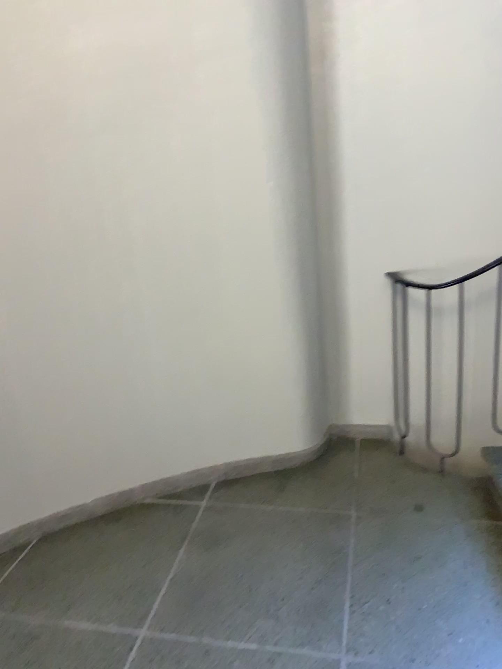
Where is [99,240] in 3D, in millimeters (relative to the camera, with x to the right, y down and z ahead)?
(-622, -359, 2303)

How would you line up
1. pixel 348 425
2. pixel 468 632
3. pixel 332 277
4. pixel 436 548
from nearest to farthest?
pixel 468 632 → pixel 436 548 → pixel 332 277 → pixel 348 425

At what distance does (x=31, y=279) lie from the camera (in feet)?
7.32

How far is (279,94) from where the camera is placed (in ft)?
7.70

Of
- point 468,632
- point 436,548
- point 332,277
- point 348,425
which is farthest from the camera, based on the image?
point 348,425

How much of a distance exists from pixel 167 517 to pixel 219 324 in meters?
0.90

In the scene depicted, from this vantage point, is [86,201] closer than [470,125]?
Yes

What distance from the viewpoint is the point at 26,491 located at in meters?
2.42

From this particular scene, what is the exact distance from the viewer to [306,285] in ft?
8.82

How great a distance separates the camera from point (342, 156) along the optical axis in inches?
103

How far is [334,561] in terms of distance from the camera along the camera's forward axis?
7.02 ft

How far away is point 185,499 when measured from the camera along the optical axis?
2.63 metres

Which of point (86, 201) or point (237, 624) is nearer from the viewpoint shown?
point (237, 624)

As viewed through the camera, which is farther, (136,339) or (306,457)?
(306,457)

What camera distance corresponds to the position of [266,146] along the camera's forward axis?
238cm

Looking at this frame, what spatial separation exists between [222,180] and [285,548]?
5.05 ft

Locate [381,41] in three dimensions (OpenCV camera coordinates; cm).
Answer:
(58, -125, 244)

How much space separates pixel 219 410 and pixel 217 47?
62.4 inches

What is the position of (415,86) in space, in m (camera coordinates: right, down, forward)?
(0.73, -1.06, 2.45)

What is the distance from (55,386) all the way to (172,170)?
41.0 inches

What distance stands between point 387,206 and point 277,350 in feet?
2.81

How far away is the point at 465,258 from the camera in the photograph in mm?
2666

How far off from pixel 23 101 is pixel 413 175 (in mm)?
1675
